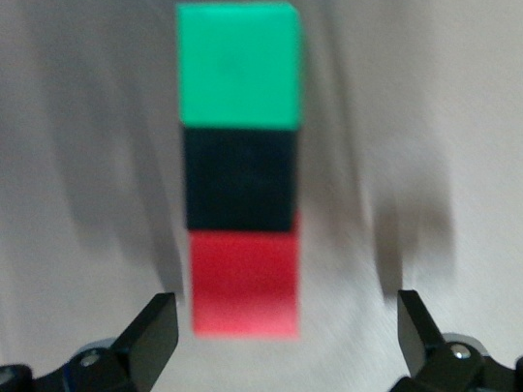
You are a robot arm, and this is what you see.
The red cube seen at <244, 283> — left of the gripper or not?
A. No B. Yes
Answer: B. Yes
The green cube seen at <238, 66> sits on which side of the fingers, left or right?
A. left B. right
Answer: A. left
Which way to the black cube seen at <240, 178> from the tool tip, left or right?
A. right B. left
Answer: B. left
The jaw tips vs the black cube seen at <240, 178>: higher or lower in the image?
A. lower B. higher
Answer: A. lower
